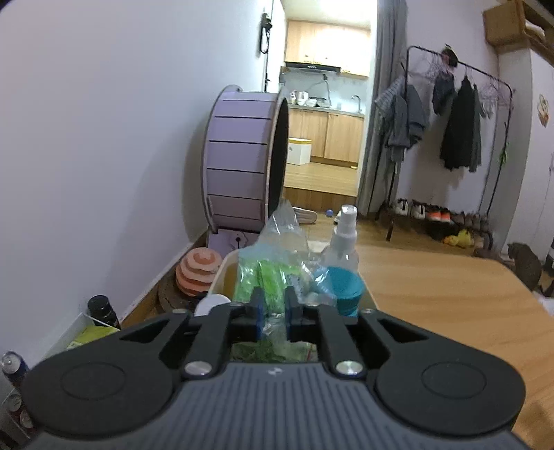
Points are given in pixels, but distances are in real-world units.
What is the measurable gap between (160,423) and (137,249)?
3.081ft

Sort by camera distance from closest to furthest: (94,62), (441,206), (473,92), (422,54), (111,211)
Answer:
(94,62)
(111,211)
(473,92)
(422,54)
(441,206)

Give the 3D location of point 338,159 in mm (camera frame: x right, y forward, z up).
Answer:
(901, 3435, 1013)

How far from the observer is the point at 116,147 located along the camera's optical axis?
644 millimetres

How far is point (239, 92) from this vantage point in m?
1.103

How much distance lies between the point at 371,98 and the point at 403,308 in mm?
1977

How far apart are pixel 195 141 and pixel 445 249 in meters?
1.884

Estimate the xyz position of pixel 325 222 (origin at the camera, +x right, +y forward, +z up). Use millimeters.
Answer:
(399, 1970, 71)

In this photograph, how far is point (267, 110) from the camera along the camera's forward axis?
3.276ft

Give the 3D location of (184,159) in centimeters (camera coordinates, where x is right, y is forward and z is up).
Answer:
(-40.8, 110.5, 33.3)

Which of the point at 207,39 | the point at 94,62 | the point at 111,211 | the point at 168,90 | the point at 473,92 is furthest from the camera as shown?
the point at 473,92

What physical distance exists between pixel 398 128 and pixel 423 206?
65.7cm

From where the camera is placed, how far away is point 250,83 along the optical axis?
1846 mm

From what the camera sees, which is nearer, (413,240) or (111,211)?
(111,211)

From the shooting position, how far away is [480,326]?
0.261m

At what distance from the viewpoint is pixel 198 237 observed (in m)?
1.405

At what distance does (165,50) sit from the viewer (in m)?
0.718

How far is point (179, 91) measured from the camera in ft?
2.999

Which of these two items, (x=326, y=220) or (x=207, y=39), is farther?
(x=326, y=220)

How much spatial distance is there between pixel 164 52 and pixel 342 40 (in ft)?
11.036

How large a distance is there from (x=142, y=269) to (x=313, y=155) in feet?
10.117

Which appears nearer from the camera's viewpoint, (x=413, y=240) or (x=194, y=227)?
(x=194, y=227)

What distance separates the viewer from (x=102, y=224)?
2.122 feet
